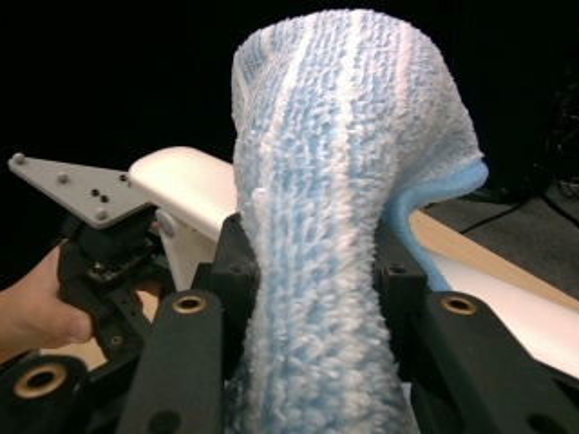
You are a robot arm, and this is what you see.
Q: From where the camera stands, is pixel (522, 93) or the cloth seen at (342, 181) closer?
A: the cloth seen at (342, 181)
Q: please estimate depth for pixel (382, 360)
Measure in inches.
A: 2.7 in
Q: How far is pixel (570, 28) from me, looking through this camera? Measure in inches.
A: 56.3 in
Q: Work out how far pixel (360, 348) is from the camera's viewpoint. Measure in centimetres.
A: 6.9 cm
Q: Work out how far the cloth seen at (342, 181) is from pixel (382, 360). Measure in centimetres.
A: 3.5 cm
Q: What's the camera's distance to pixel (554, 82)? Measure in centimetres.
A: 153.4 cm
